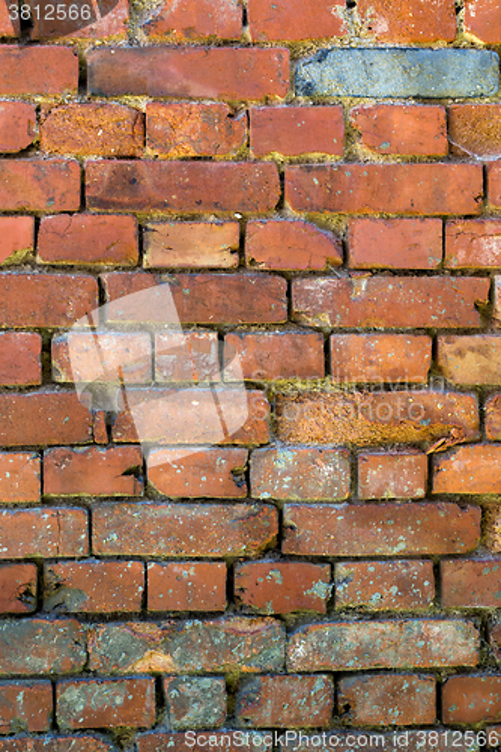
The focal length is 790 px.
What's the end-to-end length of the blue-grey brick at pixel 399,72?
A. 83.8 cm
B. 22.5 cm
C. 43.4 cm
B. 22.5 cm
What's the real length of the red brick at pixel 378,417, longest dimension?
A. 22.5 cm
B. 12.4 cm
A. 22.5 cm
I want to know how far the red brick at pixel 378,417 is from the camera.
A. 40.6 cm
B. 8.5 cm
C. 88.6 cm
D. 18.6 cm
C. 88.6 cm
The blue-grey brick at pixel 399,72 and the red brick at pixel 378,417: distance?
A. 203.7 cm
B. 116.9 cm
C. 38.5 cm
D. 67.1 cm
C. 38.5 cm
